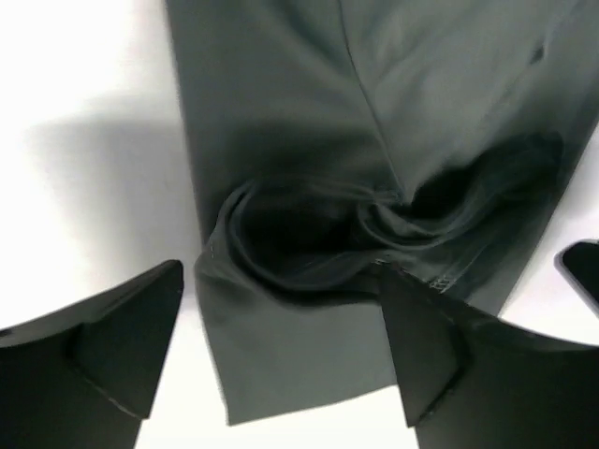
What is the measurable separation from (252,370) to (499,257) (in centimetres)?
17.3

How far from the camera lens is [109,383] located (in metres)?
0.093

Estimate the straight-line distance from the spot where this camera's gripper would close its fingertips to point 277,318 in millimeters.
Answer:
77

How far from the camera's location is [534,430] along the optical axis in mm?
58

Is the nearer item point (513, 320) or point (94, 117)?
point (94, 117)

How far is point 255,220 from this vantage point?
0.175 meters

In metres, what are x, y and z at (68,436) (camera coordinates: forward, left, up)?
(0.080, 0.049, -0.046)

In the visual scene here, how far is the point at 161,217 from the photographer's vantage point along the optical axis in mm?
172

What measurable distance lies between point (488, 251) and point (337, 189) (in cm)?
11.1

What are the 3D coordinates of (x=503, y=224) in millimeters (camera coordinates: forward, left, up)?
(212, -122, 2)

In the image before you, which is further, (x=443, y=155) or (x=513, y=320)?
(x=513, y=320)

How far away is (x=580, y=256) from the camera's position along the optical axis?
125 millimetres

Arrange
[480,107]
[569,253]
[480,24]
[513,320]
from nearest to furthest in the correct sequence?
[569,253] < [480,24] < [480,107] < [513,320]

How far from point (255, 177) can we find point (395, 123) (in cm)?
6.7

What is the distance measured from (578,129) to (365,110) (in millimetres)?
129

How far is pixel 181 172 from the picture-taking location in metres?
0.162

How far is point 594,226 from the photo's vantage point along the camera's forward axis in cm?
25.3

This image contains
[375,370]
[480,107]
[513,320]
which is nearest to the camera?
[480,107]

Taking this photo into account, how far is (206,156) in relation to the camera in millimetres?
157

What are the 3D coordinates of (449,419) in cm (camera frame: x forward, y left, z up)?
(8.2, -3.5, -4.3)

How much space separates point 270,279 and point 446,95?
117 millimetres

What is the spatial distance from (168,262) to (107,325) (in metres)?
0.051

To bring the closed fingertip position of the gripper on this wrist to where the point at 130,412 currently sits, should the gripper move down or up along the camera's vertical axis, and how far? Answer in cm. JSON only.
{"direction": "down", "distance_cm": 3.6}

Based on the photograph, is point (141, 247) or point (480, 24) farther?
point (141, 247)

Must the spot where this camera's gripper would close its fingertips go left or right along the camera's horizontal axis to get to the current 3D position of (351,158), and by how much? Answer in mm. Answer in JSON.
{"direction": "right", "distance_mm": 33}

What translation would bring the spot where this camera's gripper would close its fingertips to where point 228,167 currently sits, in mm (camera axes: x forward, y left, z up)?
(12, 22, 43)

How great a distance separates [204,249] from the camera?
0.184 m
